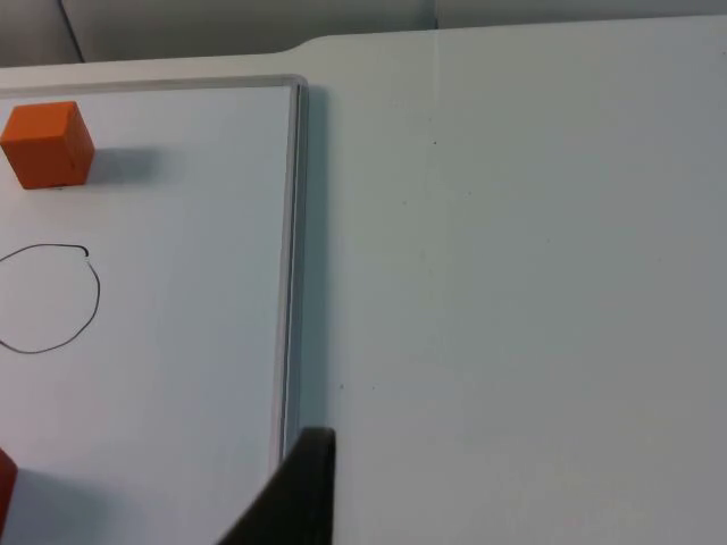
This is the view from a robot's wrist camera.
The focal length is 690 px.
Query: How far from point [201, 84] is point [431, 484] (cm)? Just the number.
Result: 45.7
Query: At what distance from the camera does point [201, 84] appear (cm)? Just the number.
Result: 67.1
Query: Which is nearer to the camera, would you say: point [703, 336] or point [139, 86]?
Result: point [703, 336]
